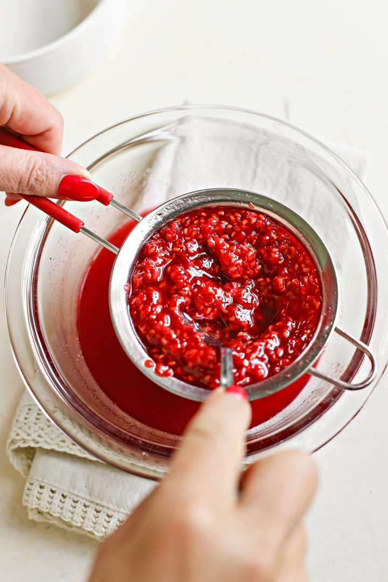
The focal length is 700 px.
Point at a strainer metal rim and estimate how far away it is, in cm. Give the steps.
Location: (219, 200)
Edge pixels: (110, 277), (337, 292)
Size in the image = √((337 - 110)² + (292 - 277)²) = 227 px
Actual size ≈ 12.2 cm
Distance = focal length · actual size / size in the image = 700 · 12.2 / 227 = 37.6 cm
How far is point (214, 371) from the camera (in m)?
0.354
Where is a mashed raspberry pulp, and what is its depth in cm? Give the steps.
Location: (223, 295)
Edge pixels: (129, 300), (319, 290)
Size in the image = √((319 - 129)² + (300 - 290)²) = 190 px
Actual size ≈ 10.1 cm
Distance = focal length · actual size / size in the image = 700 · 10.1 / 190 = 37.2 cm
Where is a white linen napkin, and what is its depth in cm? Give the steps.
Location: (53, 450)
Edge pixels: (44, 520), (242, 147)
Size in the image = √((242 - 44)² + (520 - 147)²) = 422 px
Actual size ≈ 24.6 cm
Distance = focal length · actual size / size in the image = 700 · 24.6 / 422 = 40.8 cm
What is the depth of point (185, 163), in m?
0.443
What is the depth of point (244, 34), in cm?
50.5
